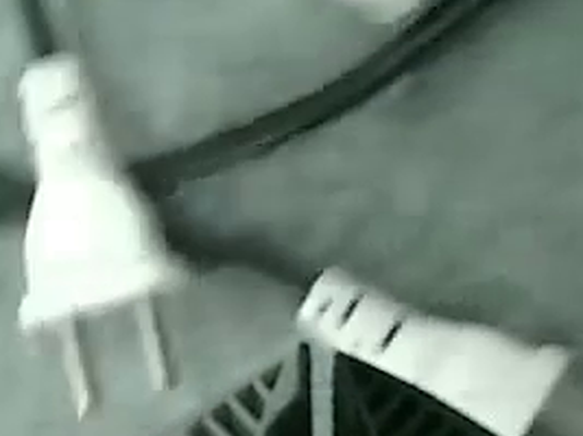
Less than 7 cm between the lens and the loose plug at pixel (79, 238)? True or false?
false
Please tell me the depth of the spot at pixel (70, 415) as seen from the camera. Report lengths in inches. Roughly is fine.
7 in
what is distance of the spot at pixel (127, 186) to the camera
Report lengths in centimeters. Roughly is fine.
17 cm
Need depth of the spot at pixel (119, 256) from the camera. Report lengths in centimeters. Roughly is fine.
15 cm
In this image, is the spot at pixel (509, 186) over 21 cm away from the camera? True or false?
false
